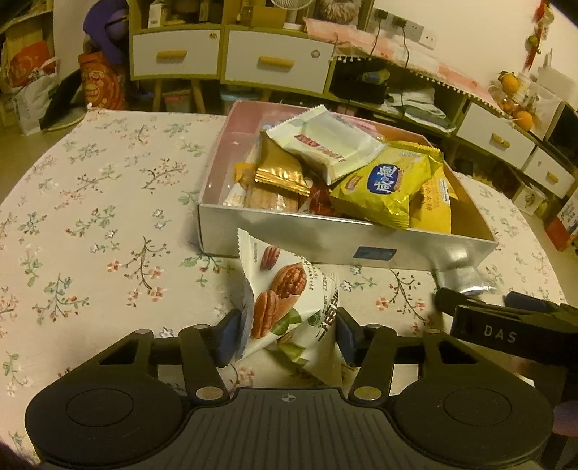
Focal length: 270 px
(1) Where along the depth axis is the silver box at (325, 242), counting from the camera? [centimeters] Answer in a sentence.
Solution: The camera is separated from the silver box at (325, 242) by 18.5 cm.
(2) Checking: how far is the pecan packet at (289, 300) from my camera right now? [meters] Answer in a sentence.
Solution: The camera sees the pecan packet at (289, 300) at a depth of 0.124 m.
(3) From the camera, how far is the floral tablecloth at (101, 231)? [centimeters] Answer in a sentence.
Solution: The distance from the camera to the floral tablecloth at (101, 231) is 19.1 cm.
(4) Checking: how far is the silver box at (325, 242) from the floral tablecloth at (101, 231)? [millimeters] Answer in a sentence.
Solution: The actual distance between the silver box at (325, 242) and the floral tablecloth at (101, 231) is close to 187 mm.
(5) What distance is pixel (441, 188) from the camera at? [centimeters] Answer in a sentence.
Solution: Pixel (441, 188) appears at a camera distance of 20.6 cm.
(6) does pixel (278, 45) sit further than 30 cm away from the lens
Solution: Yes
